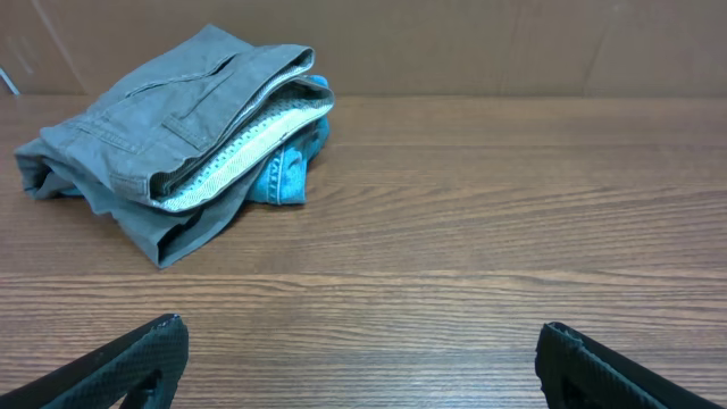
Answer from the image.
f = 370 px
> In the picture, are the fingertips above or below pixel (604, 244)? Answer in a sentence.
The fingertips appear below pixel (604, 244) in the picture.
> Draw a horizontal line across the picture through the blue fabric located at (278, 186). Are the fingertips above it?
No.
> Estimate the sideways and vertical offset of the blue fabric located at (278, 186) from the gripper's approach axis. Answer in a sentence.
Shift 0.085 m to the left and 0.071 m down.
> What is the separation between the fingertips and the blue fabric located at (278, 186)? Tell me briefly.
0.286 m in a straight line.
